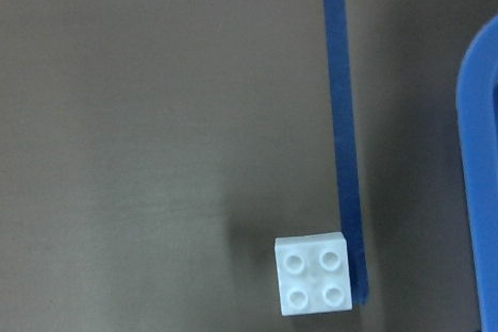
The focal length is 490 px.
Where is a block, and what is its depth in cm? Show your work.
Pixel: (312, 267)
Opposite edges: (309, 236), (316, 312)
Apparent span = √((316 − 309)² + (312 − 236)²) = 76 px
True span ≈ 3.4 cm
Depth = focal length × true span / apparent span = 490 × 3.4 / 76 = 21.9 cm
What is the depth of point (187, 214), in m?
0.239
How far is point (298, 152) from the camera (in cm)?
23.4
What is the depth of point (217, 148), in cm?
23.5
